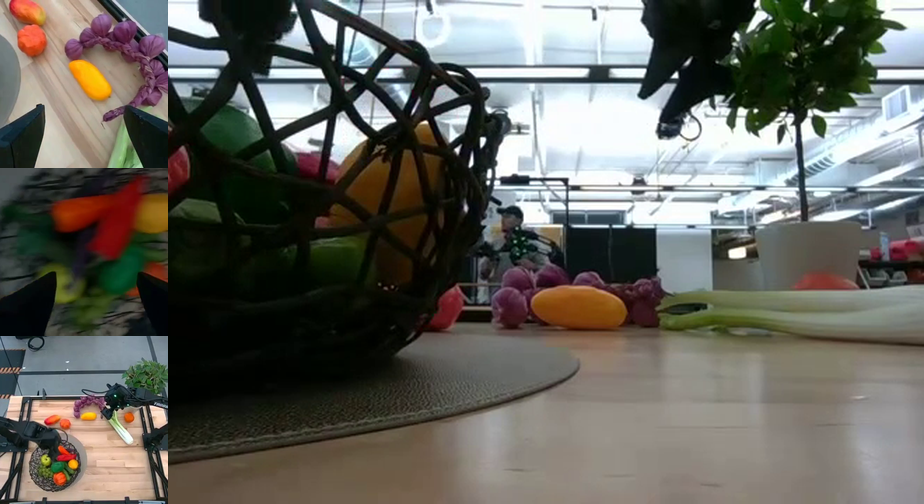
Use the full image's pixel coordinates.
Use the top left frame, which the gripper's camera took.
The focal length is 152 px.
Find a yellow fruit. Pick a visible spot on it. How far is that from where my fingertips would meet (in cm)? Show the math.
Where the fingertips would meet: at (86, 110), depth ≈ 10.9 cm
Yellow fruit: at (90, 79), depth ≈ 32.9 cm
Forward = object depth - fingertip depth = 32.9 - 10.9 = 22.0 cm
Right of the fingertips ≈ 3.1 cm
Down from the fingertips ≈ -2.9 cm
Total distance = √(forward² + right² + down²) = √(22.0² + 3.1² + (-2.9)²) = 22.4 cm
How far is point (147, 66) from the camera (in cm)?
31.1
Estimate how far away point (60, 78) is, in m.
0.389
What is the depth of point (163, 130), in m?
0.068
